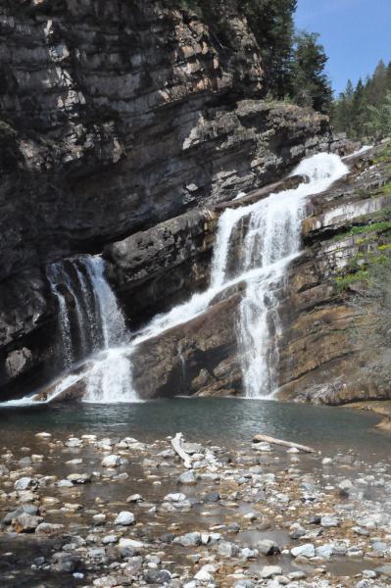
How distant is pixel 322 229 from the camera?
31078mm

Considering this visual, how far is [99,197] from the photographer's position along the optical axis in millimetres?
34719

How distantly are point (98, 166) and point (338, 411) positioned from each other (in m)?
18.8

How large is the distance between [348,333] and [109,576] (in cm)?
2078

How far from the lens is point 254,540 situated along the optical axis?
30.8 ft

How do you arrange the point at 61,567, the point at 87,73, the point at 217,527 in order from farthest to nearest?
the point at 87,73
the point at 217,527
the point at 61,567

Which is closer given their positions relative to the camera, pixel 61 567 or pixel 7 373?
pixel 61 567

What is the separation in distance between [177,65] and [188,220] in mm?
10648

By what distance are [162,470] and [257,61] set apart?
127ft

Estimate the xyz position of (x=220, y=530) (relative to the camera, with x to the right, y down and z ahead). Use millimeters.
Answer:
(415, 3857, 9797)

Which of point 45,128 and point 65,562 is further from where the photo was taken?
point 45,128

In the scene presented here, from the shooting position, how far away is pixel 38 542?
916 centimetres

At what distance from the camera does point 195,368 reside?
29.0 meters

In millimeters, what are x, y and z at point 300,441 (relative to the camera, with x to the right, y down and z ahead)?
(3047, 4286, 17469)

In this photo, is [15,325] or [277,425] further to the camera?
[15,325]

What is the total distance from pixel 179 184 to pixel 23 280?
12653 millimetres

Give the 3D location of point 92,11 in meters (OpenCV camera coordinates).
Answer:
(-5.62, -15.45, 32.84)

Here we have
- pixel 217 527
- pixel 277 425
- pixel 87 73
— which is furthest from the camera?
pixel 87 73

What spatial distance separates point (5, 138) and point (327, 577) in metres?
25.0

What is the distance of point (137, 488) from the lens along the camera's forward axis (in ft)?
40.2

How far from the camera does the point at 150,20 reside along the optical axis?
3622 cm

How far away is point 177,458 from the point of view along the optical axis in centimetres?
1503

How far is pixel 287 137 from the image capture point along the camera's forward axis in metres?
42.2
